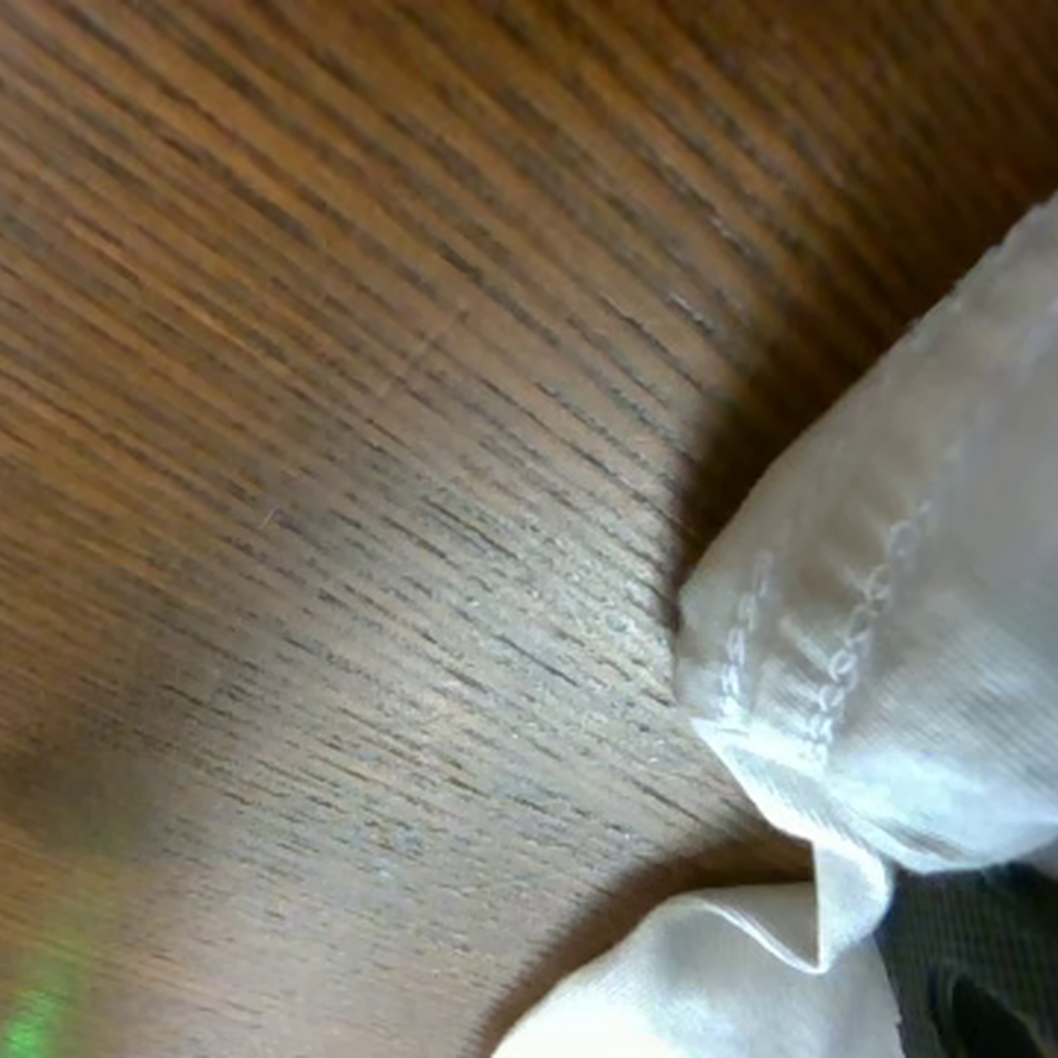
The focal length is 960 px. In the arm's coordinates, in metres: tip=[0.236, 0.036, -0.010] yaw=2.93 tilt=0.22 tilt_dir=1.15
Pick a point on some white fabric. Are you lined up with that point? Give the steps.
White fabric: at (1018, 650)
Where the gripper would land: (416, 822)
Error right in the image ≈ 0.044 m
Error up in the image ≈ 0.036 m
Image right, in the arm's axes = (cos(yaw), sin(yaw)) = (cos(2.93), sin(2.93)) = (-0.978, 0.210)
Image up, in the arm's axes = (-sin(yaw), cos(yaw)) = (-0.210, -0.978)
Move = error right × image right + error up × image up = 0.044 × (-0.978, 0.210) + 0.036 × (-0.210, -0.978) = (-0.051, -0.026) m
New position = tip + move = (0.236, 0.036) + (-0.051, -0.026) = (0.185, 0.010) m
Length of the move = √((-0.051)² + (-0.026)²) = 0.057 m
Lined up (within 0.02 m)? 0.057 ≥ 0.02, so no
